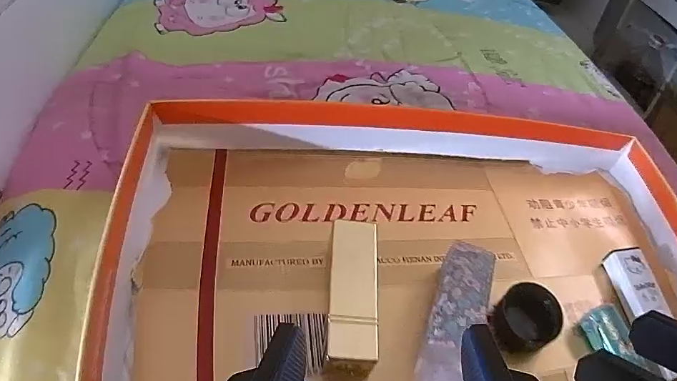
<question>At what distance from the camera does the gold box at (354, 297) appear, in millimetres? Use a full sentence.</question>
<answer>In this image, the depth of the gold box at (354, 297) is roughly 160 mm.</answer>
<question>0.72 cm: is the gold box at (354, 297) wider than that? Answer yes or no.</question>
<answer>yes</answer>
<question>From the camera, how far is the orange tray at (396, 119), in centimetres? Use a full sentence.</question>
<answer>The camera sees the orange tray at (396, 119) at a depth of 22.8 cm.</answer>
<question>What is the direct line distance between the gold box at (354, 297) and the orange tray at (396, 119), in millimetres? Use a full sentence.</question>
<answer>From the gold box at (354, 297) to the orange tray at (396, 119) it is 107 mm.</answer>
